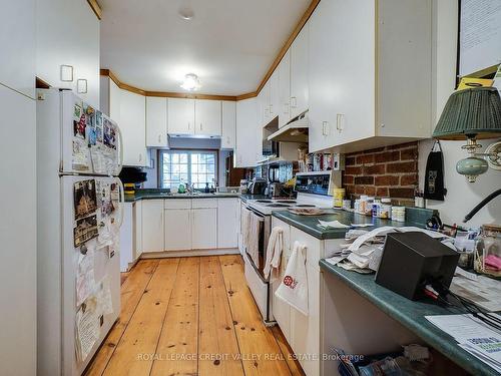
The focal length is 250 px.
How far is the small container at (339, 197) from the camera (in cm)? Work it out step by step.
Edges: (339, 187), (339, 207)
Actual size: about 15.4 cm
Size in pixels = 207 - 187 = 20 px
Distance = focal length * actual size / size in pixels = 250 * 15.4 / 20 = 192.5 cm
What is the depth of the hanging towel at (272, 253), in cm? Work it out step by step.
Edges: (277, 226), (269, 280)
Actual size: about 36.1 cm
Size in pixels = sqrt((277 - 269)^2 + (280 - 226)^2) = 55 px
Distance = focal length * actual size / size in pixels = 250 * 36.1 / 55 = 164.1 cm
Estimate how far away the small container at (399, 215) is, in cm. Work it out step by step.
Edges: (398, 206), (398, 221)
Actual size: about 8.7 cm
Size in pixels = 221 - 206 = 15 px
Distance = focal length * actual size / size in pixels = 250 * 8.7 / 15 = 145.0 cm
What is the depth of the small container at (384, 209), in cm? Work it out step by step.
Edges: (384, 197), (384, 218)
Actual size: about 12.5 cm
Size in pixels = 218 - 197 = 21 px
Distance = focal length * actual size / size in pixels = 250 * 12.5 / 21 = 148.8 cm
